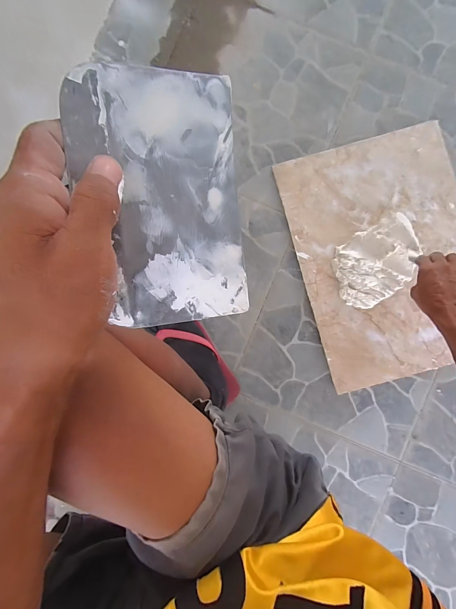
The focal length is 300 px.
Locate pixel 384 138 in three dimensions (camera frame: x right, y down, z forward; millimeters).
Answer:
(329, -350, 624)

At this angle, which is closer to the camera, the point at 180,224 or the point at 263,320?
the point at 180,224

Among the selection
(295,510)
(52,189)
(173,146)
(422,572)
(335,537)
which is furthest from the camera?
(422,572)

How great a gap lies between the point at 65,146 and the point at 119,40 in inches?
27.22

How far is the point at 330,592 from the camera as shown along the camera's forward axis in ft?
0.802

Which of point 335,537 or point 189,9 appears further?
point 189,9

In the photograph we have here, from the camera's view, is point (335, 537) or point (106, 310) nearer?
point (106, 310)

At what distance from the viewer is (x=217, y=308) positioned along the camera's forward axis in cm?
18.8

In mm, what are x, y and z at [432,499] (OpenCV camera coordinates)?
(425, 405, 617)

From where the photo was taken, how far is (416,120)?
2.074ft

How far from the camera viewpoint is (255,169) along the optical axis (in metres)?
0.640

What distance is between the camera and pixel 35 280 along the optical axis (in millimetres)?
125

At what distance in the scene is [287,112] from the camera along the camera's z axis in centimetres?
64.1

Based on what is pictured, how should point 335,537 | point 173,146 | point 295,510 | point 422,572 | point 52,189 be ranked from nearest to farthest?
point 52,189, point 173,146, point 335,537, point 295,510, point 422,572

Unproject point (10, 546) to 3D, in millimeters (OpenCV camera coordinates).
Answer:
(-117, 130, 160)

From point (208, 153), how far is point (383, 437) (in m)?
0.663

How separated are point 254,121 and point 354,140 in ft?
0.717

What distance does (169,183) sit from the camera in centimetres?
17.5

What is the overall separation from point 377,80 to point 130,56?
0.534 meters

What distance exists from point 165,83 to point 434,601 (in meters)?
0.476

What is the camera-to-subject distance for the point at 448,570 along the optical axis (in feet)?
2.018

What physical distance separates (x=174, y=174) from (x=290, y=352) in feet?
1.678

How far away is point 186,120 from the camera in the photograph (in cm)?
17.8
